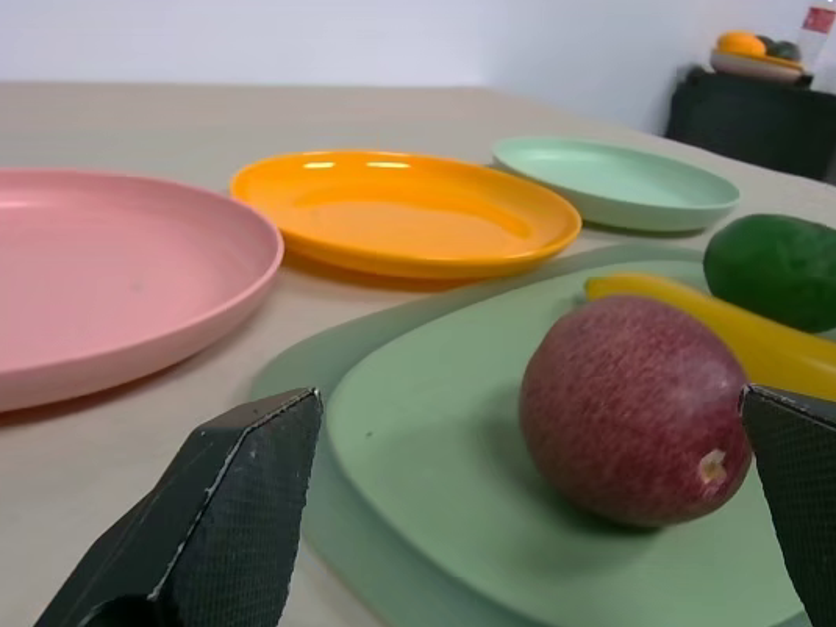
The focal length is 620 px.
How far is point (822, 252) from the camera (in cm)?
26.1
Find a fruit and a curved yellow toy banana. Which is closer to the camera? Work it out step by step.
Fruit: at (630, 386), depth ≈ 13.9 cm
Curved yellow toy banana: at (794, 360), depth ≈ 22.0 cm
Compare the depths: 13.9 < 22.0
Closer to the camera: fruit
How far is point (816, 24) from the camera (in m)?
1.24
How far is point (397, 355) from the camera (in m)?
0.23
